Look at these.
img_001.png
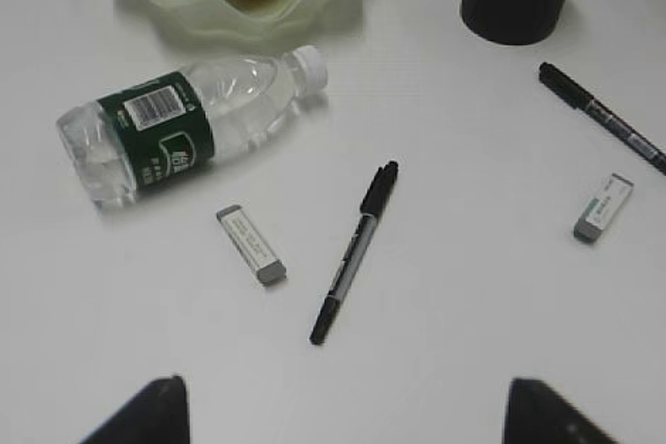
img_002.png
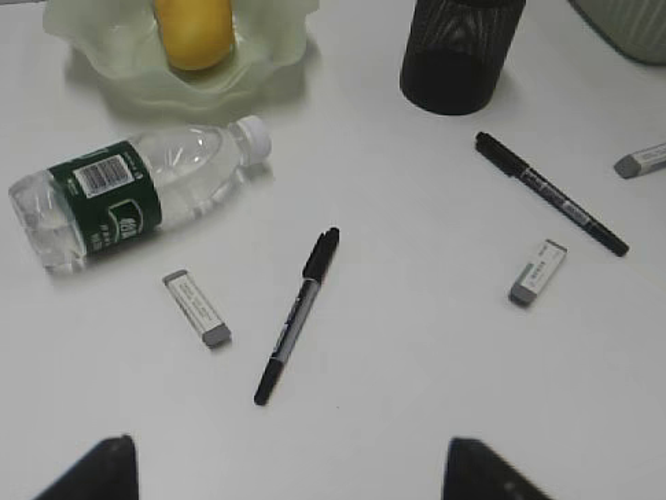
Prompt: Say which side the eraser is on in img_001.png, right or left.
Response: Right.

